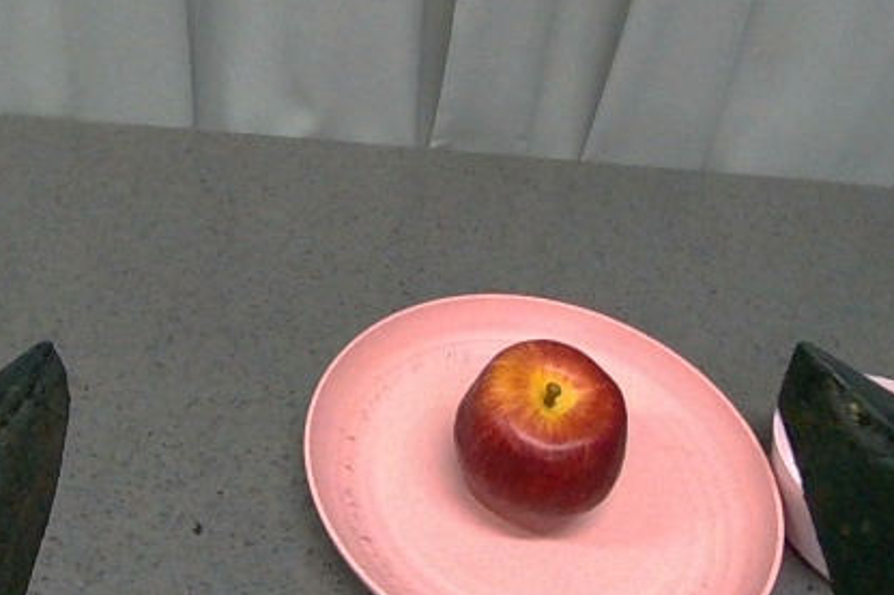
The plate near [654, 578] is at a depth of 391 mm.
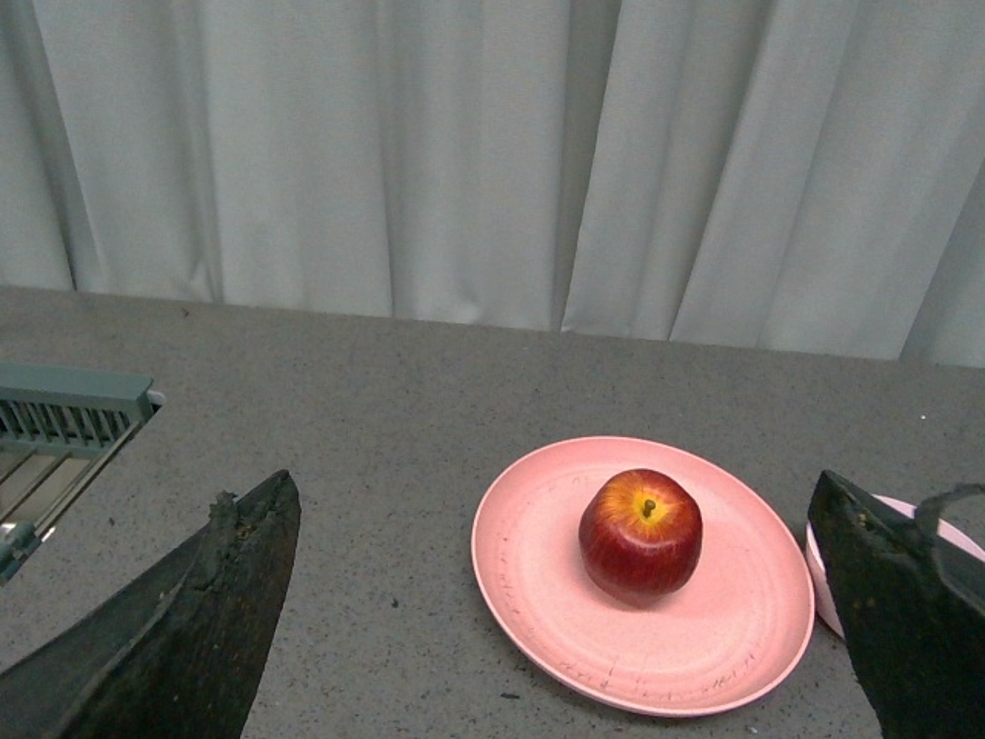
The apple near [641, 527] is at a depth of 377 mm.
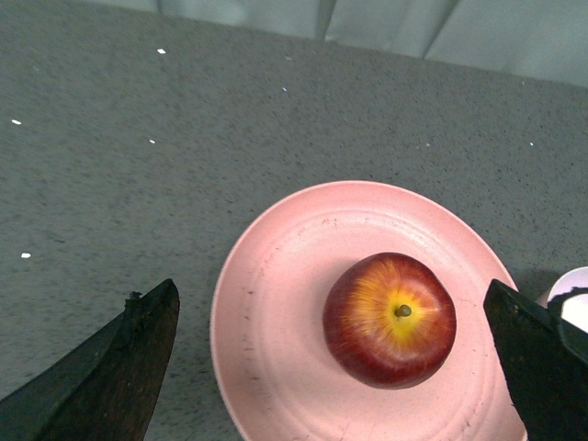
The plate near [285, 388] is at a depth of 243 mm.
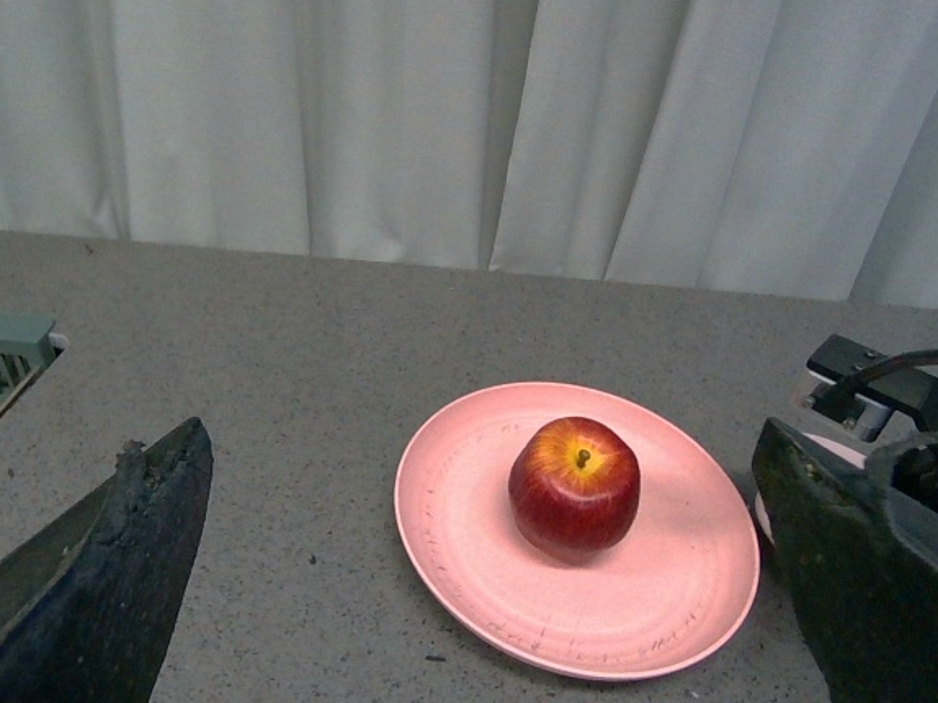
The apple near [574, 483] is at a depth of 372 mm.
